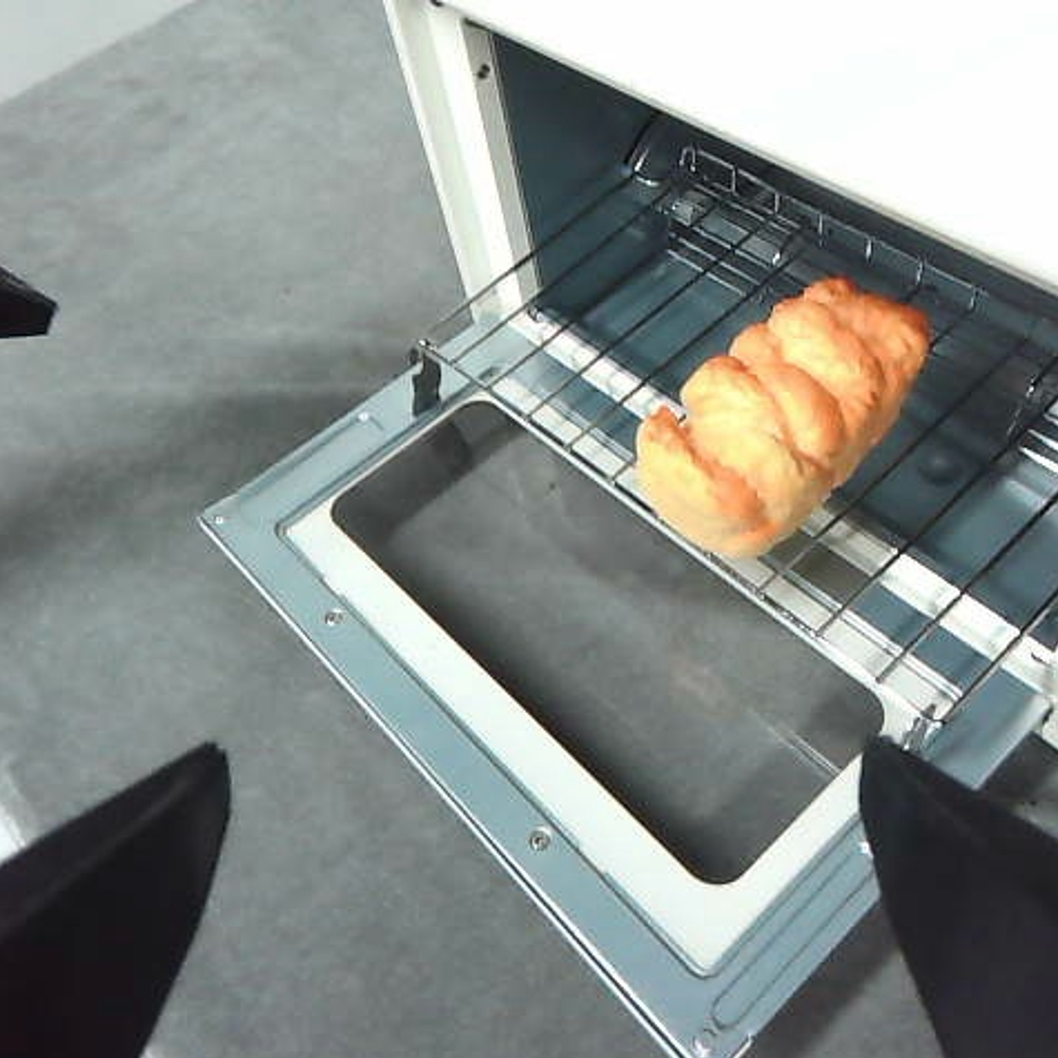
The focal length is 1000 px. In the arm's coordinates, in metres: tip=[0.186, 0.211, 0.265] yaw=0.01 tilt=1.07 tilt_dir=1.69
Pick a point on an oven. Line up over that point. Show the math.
Oven: at (642, 711)
Going straight down, the gripper lands: below the image
Gap right in the image: about -0.005 m
Gap up in the image: about 0.142 m
Image right, in the arm's axes = (cos(yaw), sin(yaw)) = (cos(0.01), sin(0.01)) = (1.000, 0.010)
Image up, in the arm's axes = (-sin(yaw), cos(yaw)) = (-0.010, 1.000)
Move = gap right * image right + gap up * image up = -0.005 * (1.000, 0.010) + 0.142 * (-0.010, 1.000) = (-0.006, 0.142) m
New position = tip + move = (0.186, 0.211) + (-0.006, 0.142) = (0.180, 0.353) m
Length of the move = sqrt((-0.006)^2 + 0.142^2) = 0.142 m
Lined up to begin with (within 0.02 m)? 0.142 >= 0.02, so no
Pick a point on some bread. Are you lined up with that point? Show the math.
Bread: at (789, 410)
Going straight down, the gripper lands: below the image
Gap right in the image: about 0.056 m
Gap up in the image: about 0.181 m
Image right, in the arm's axes = (cos(yaw), sin(yaw)) = (cos(0.01), sin(0.01)) = (1.000, 0.010)
Image up, in the arm's axes = (-sin(yaw), cos(yaw)) = (-0.010, 1.000)
Move = gap right * image right + gap up * image up = 0.056 * (1.000, 0.010) + 0.181 * (-0.010, 1.000) = (0.054, 0.182) m
New position = tip + move = (0.186, 0.211) + (0.054, 0.182) = (0.240, 0.393) m
Length of the move = sqrt(0.054^2 + 0.182^2) = 0.190 m
Lined up (within 0.02 m)? 0.190 >= 0.02, so no
